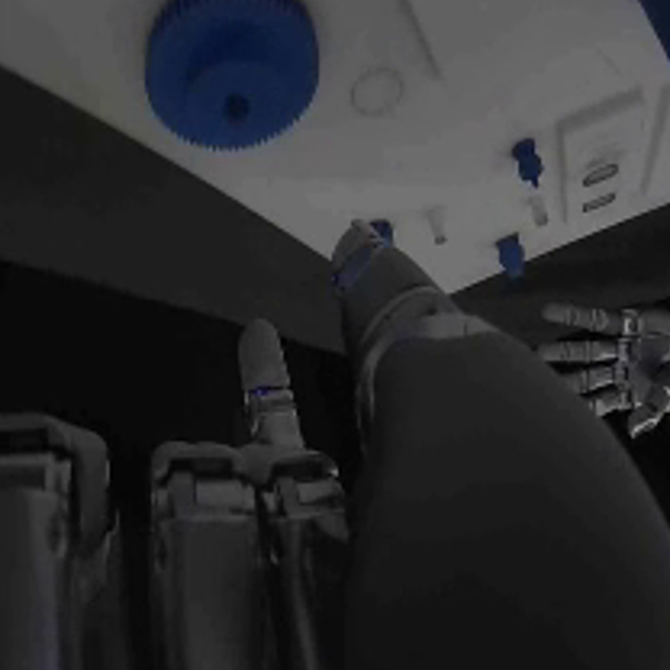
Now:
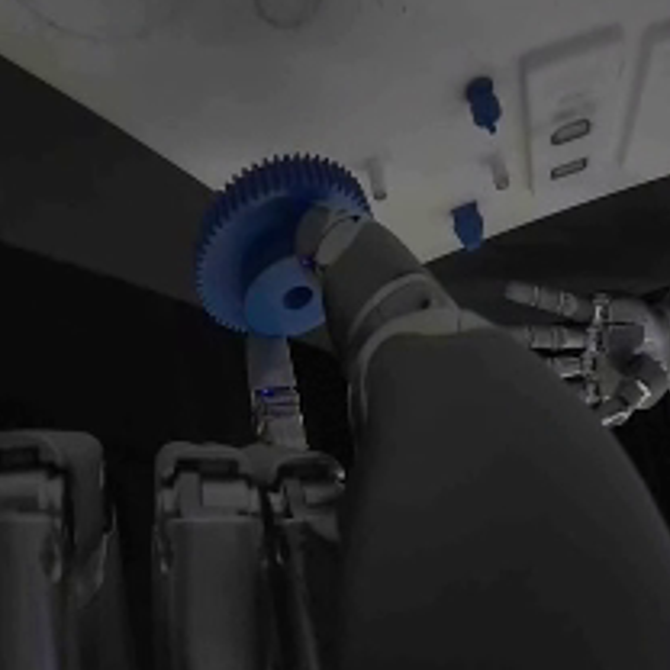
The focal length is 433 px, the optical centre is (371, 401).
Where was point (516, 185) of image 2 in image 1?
[554, 220]
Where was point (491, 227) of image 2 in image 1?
[530, 252]
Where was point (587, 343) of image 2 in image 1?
[619, 353]
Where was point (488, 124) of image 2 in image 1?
[532, 178]
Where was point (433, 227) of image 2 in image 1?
[479, 256]
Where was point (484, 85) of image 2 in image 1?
[528, 145]
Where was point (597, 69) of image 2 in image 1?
[622, 125]
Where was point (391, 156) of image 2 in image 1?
[449, 204]
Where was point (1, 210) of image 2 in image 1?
[109, 259]
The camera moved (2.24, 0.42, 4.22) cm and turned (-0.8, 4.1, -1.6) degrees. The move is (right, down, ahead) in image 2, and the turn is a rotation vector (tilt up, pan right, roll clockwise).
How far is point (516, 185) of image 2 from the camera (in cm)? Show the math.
Same point in image 1: (554, 220)
Lens distortion: too large to triangulate
Depth ≈ 26.9 cm
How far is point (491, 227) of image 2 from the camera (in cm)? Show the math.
Same point in image 1: (530, 252)
Lens distortion: too large to triangulate
Depth ≈ 31.9 cm
